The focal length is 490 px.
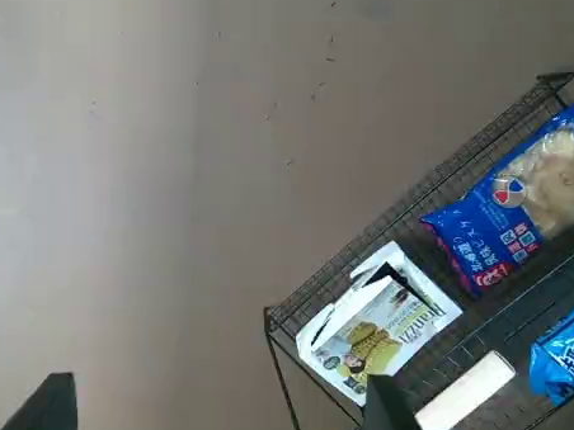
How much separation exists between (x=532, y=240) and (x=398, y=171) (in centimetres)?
15.1

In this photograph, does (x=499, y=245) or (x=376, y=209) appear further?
(x=376, y=209)

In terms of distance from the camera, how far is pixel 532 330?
584 mm

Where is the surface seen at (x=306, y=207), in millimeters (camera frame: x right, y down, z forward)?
(21, -9, 552)

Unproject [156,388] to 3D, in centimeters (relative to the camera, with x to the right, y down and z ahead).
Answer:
(-15.9, 21.2, 59.0)

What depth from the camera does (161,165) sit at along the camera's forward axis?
53.6cm

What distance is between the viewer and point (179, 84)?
518mm

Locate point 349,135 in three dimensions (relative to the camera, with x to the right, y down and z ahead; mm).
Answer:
(67, -87, 538)

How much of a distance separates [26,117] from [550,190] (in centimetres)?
55.9

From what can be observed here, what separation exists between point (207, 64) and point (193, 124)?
0.217 ft

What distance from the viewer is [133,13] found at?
50.1 cm

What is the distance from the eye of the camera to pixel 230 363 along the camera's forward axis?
1.928ft

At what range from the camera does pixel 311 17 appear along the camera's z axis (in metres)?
0.511

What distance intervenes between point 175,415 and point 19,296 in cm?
23.7

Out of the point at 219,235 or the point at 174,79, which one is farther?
the point at 219,235

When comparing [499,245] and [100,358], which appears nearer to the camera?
[499,245]

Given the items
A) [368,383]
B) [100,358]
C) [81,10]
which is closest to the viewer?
[368,383]

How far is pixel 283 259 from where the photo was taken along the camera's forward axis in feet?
1.850

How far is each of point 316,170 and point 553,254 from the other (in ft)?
0.912

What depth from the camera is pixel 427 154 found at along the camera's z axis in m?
0.546

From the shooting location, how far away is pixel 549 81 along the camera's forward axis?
0.535 meters

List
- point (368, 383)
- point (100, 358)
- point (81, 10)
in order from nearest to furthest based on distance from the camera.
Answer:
1. point (368, 383)
2. point (81, 10)
3. point (100, 358)

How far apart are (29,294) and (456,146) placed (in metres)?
0.515
